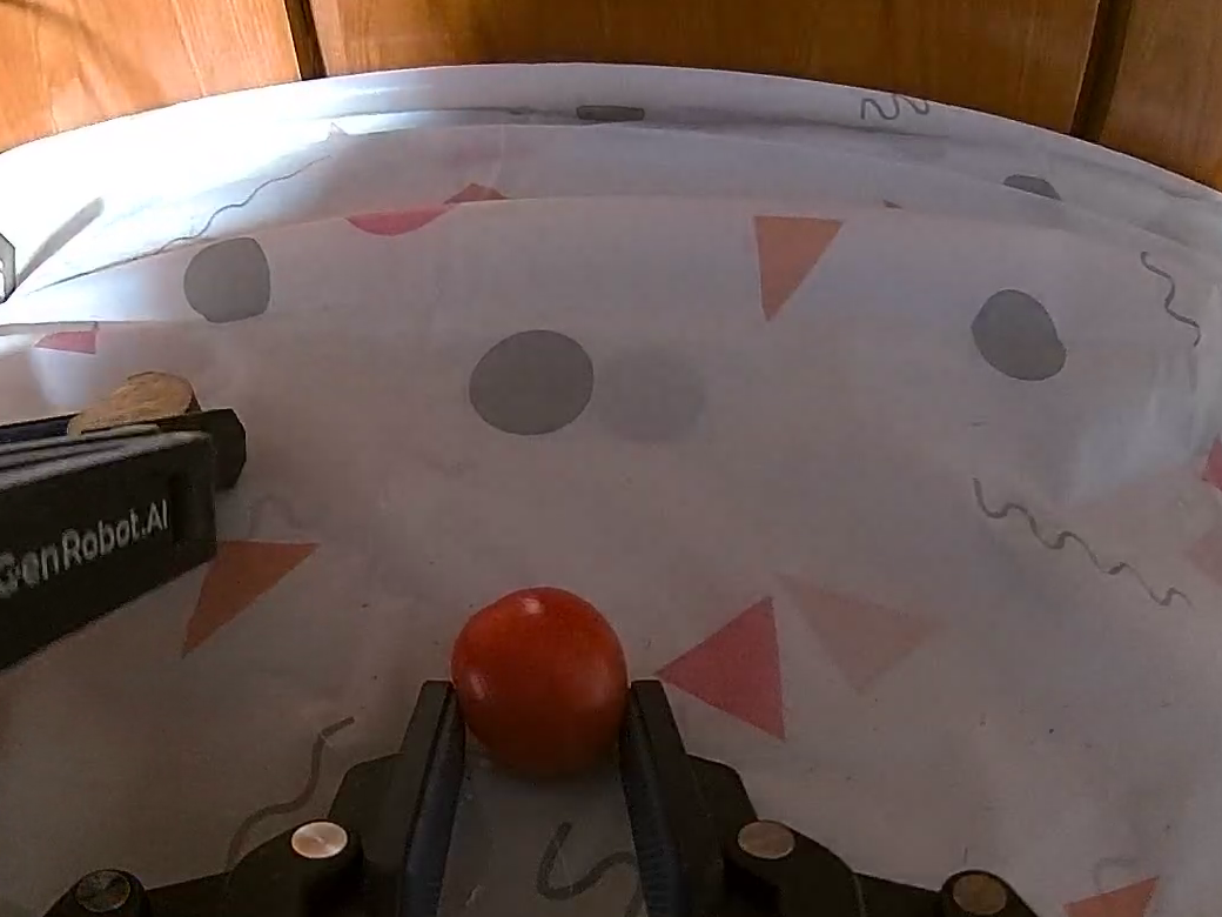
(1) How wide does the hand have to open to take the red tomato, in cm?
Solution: 2.7
